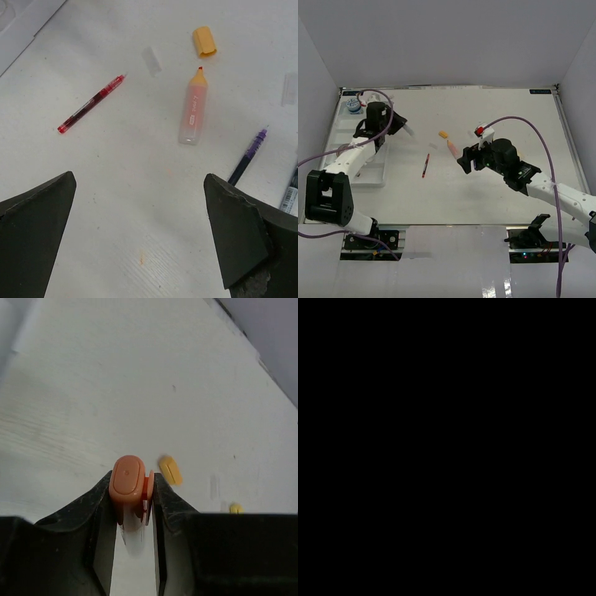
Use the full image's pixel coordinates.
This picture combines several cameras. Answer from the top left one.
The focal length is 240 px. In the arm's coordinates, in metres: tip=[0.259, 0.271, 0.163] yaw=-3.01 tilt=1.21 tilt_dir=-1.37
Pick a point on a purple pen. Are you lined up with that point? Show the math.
Purple pen: at (249, 154)
Spot straight below the gripper: (167, 204)
Gap right in the picture ≈ 0.096 m
Gap up in the picture ≈ 0.053 m
Picture right, in the arm's axes = (cos(yaw), sin(yaw)) = (cos(-3.01), sin(-3.01)) = (-0.991, -0.131)
Picture up, in the arm's axes = (-sin(yaw), cos(yaw)) = (0.131, -0.991)
Move = gap right × picture right + gap up × picture up = 0.096 × (-0.991, -0.131) + 0.053 × (0.131, -0.991) = (-0.088, -0.065) m
Goal = tip + move = (0.259, 0.271) + (-0.088, -0.065) = (0.171, 0.206) m
Length of the move = √((-0.088)² + (-0.065)²) = 0.109 m
Lined up (within 0.02 m)? 0.109 ≥ 0.02, so no
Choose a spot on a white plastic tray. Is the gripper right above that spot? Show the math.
White plastic tray: at (9, 46)
Spot straight below the gripper: (167, 204)
Gap right in the picture ≈ -0.232 m
Gap up in the picture ≈ 0.236 m
Picture right, in the arm's axes = (cos(yaw), sin(yaw)) = (cos(-3.01), sin(-3.01)) = (-0.991, -0.131)
Picture up, in the arm's axes = (-sin(yaw), cos(yaw)) = (0.131, -0.991)
Move = gap right × picture right + gap up × picture up = -0.232 × (-0.991, -0.131) + 0.236 × (0.131, -0.991) = (0.261, -0.203) m
Goal = tip + move = (0.259, 0.271) + (0.261, -0.203) = (0.520, 0.068) m
Length of the move = √(0.261² + (-0.203)²) = 0.331 m
Lined up (within 0.02 m)? 0.331 ≥ 0.02, so no
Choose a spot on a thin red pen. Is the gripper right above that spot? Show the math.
Thin red pen: at (92, 105)
Spot straight below the gripper: (167, 204)
Gap right in the picture ≈ -0.098 m
Gap up in the picture ≈ 0.134 m
Picture right, in the arm's axes = (cos(yaw), sin(yaw)) = (cos(-3.01), sin(-3.01)) = (-0.991, -0.131)
Picture up, in the arm's axes = (-sin(yaw), cos(yaw)) = (0.131, -0.991)
Move = gap right × picture right + gap up × picture up = -0.098 × (-0.991, -0.131) + 0.134 × (0.131, -0.991) = (0.115, -0.120) m
Goal = tip + move = (0.259, 0.271) + (0.115, -0.120) = (0.374, 0.151) m
Length of the move = √(0.115² + (-0.120)²) = 0.166 m
Lined up (within 0.02 m)? 0.166 ≥ 0.02, so no
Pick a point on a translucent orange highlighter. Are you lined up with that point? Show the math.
Translucent orange highlighter: at (193, 108)
Spot straight below the gripper: (167, 204)
Gap right in the picture ≈ 0.036 m
Gap up in the picture ≈ 0.111 m
Picture right, in the arm's axes = (cos(yaw), sin(yaw)) = (cos(-3.01), sin(-3.01)) = (-0.991, -0.131)
Picture up, in the arm's axes = (-sin(yaw), cos(yaw)) = (0.131, -0.991)
Move = gap right × picture right + gap up × picture up = 0.036 × (-0.991, -0.131) + 0.111 × (0.131, -0.991) = (-0.021, -0.115) m
Goal = tip + move = (0.259, 0.271) + (-0.021, -0.115) = (0.238, 0.156) m
Length of the move = √((-0.021)² + (-0.115)²) = 0.117 m
Lined up (within 0.02 m)? 0.117 ≥ 0.02, so no
